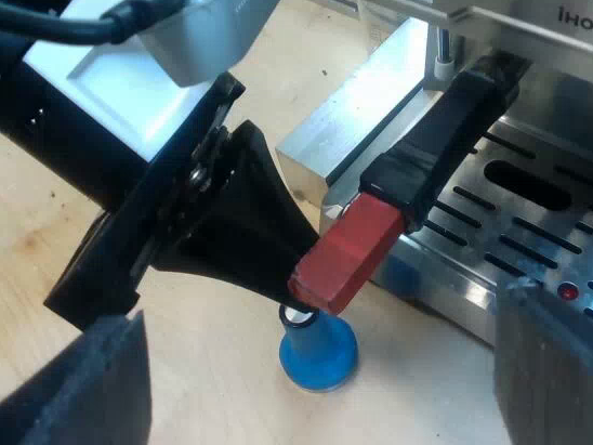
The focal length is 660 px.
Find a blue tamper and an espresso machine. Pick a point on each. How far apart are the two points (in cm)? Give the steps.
Blue tamper: pixel (318, 350), depth ≈ 40.1 cm
Espresso machine: pixel (585, 24), depth ≈ 21.7 cm
Offset in the image plane ≈ 17.0 cm
Depth offset = 40.1 − 21.7 = 18.4 cm
Total distance = √(offset in the image plane² + depth offset²) = √(17.0² + 18.4²) = 25.1 cm
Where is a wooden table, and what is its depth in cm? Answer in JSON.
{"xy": [35, 239], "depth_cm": 54.6}
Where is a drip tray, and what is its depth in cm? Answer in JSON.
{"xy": [553, 218], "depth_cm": 39.8}
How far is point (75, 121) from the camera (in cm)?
21.5
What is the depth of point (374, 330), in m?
0.44
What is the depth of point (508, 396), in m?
0.11
